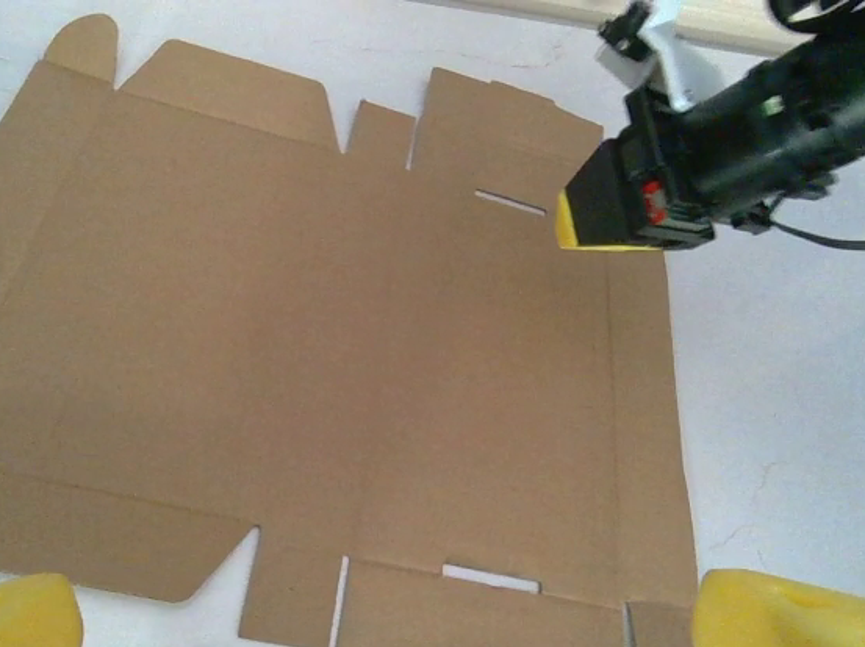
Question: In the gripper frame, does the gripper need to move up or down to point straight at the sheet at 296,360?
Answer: Down.

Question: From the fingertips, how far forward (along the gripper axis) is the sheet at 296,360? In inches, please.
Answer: ~10.2 inches.

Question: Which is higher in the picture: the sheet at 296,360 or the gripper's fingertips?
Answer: The sheet at 296,360.

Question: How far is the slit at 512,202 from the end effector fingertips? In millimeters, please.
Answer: ~416 millimeters.

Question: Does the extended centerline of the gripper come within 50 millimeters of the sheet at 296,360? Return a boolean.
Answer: False

